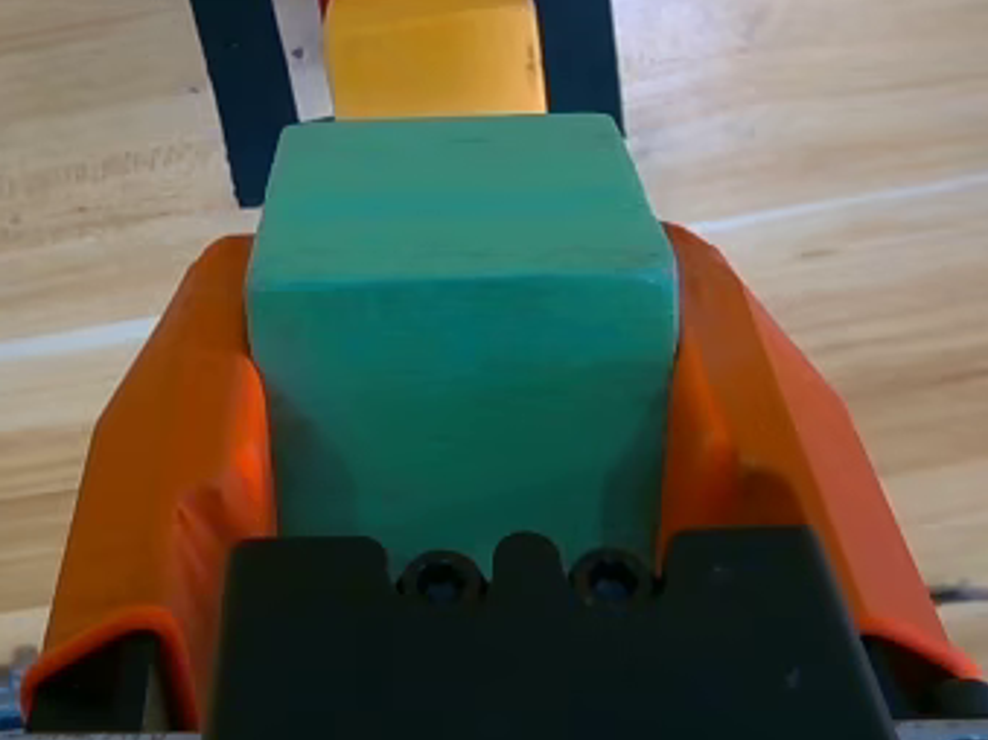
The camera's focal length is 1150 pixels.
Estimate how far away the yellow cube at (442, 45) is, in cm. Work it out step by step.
Physical size: about 3.8 cm
Edges: (328, 59), (537, 35)
Apparent size = sqrt((537 - 328)^2 + (59 - 35)^2) = 210 px
Distance = focal length * physical size / apparent size = 1150 * 3.8 / 210 = 20.8 cm
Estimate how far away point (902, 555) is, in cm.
9.1
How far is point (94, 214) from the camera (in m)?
0.304
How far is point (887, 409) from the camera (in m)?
0.327
